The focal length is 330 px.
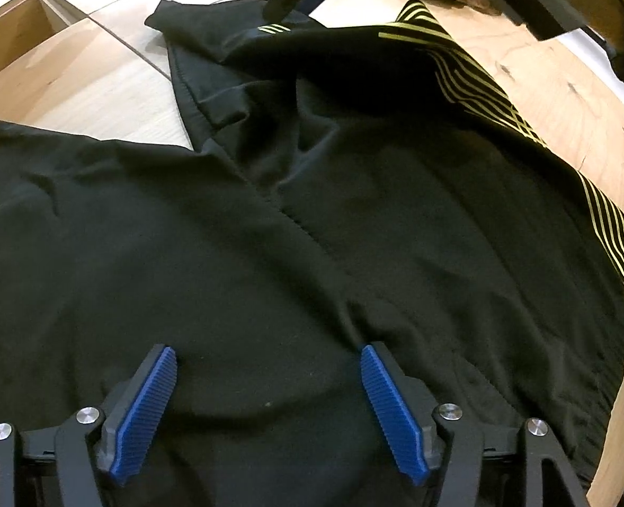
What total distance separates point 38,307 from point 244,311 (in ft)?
0.320

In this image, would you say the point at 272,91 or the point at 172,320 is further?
the point at 272,91

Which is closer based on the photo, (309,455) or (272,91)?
(309,455)

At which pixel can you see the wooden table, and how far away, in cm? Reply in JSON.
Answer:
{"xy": [99, 77], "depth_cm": 17.9}

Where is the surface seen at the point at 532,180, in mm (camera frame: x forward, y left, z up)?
(171, -141, 47)

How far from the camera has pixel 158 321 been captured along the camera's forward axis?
0.117 m

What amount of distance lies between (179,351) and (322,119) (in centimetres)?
12.7

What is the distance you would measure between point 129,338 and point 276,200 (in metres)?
0.085

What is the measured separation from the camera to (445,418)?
74mm

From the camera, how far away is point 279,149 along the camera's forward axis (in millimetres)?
156

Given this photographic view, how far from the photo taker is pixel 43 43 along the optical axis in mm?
213

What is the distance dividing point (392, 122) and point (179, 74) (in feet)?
0.445

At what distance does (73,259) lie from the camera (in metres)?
0.122

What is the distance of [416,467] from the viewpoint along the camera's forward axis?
0.208 feet

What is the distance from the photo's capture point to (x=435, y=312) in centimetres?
12.9

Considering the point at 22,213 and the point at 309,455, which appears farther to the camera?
the point at 22,213

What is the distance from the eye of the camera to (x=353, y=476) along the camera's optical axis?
0.322 feet

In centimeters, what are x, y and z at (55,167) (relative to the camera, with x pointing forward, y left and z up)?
(13.9, 14.2, 5.2)
